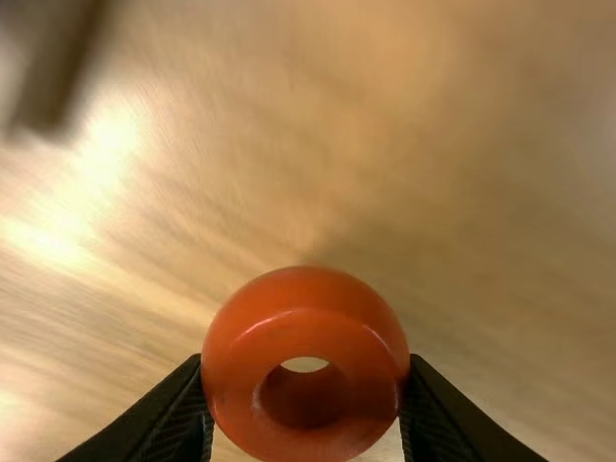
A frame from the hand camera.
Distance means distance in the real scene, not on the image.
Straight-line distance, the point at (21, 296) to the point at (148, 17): 9.3 cm.
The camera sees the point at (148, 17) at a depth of 10.7 cm.
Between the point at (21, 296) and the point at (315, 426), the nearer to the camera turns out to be the point at (315, 426).
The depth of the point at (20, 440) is 13.4 cm.
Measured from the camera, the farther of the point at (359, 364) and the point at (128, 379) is the point at (128, 379).
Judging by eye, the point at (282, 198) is 12.0 cm from the camera.
